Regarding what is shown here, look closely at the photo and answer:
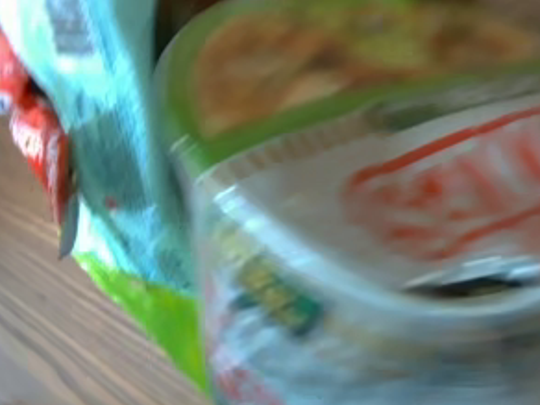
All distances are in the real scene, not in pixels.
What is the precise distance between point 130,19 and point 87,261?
0.132 meters

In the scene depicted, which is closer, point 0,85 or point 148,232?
point 148,232

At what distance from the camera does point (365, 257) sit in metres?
0.068

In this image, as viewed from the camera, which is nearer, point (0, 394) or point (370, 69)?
point (370, 69)

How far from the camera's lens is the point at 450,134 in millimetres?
85

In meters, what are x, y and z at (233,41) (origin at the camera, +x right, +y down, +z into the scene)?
(-0.006, -0.027, 0.102)

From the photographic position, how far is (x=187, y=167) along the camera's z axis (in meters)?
0.082

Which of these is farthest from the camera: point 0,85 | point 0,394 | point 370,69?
point 0,394

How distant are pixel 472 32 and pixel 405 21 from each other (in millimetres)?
14

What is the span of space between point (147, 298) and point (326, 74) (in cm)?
14.1

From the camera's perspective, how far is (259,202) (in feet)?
0.241

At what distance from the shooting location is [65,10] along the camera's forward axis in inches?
6.14

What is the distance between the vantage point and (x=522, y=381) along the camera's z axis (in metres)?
0.083

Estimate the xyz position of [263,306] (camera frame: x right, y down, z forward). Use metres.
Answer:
(-0.001, 0.014, 0.082)

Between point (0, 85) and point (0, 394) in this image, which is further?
point (0, 394)

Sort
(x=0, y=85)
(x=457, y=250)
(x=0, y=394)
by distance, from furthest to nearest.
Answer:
(x=0, y=394)
(x=0, y=85)
(x=457, y=250)

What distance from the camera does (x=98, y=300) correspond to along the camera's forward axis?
1.036ft

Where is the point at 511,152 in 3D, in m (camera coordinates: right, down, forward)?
(0.035, -0.007, 0.084)

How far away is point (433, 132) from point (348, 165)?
16 millimetres

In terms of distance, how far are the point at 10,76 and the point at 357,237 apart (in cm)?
23.7

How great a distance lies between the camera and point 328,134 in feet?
0.272

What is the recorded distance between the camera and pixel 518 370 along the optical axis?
0.263 feet

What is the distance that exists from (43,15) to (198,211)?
10.1cm
